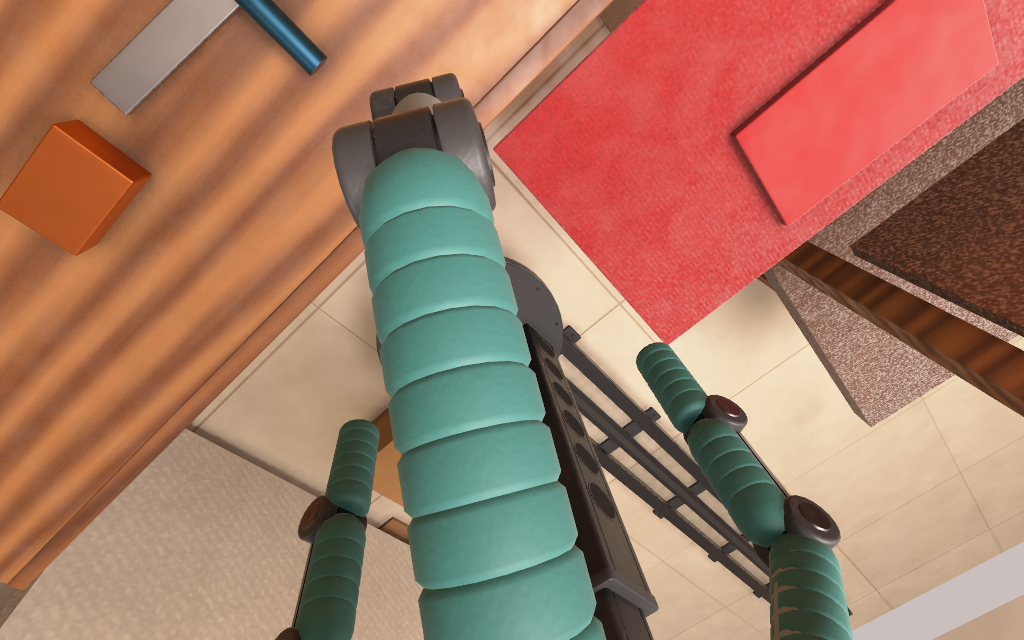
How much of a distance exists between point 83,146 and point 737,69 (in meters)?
0.53

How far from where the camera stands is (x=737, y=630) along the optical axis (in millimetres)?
2475

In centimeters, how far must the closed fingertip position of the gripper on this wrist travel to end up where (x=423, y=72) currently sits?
30.6

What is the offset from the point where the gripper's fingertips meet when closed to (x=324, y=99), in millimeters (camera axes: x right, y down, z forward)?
(-146, -183, 216)

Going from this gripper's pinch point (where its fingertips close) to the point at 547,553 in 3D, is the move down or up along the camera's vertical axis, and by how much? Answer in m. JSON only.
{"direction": "down", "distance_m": 0.019}

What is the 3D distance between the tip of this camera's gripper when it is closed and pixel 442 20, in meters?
0.32

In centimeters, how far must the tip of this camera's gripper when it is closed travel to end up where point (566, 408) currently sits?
73.4

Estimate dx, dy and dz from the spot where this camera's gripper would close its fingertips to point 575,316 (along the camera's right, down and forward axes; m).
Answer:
(0.197, -0.011, 1.224)

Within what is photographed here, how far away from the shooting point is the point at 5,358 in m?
0.46

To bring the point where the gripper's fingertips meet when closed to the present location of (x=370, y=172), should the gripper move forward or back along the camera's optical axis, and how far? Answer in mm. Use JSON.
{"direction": "back", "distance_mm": 120}

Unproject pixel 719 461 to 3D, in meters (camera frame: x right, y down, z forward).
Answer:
(0.063, 0.043, 0.144)

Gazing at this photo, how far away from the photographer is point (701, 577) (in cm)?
218.1

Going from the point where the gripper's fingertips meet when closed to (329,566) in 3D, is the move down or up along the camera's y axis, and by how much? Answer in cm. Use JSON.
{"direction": "down", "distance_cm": 7.2}

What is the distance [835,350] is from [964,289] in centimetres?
42.7

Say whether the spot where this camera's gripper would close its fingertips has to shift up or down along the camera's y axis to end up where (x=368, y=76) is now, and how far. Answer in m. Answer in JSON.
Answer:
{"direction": "up", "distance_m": 0.201}

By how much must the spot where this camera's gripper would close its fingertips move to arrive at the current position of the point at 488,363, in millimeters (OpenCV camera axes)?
(7, 3, -131)

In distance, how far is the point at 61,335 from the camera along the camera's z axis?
459 mm

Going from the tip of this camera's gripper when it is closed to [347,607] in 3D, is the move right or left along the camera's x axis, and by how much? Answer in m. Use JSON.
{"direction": "left", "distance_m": 0.037}

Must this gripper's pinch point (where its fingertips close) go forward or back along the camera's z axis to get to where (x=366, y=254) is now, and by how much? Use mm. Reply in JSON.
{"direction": "back", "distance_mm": 122}

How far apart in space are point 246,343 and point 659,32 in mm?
484
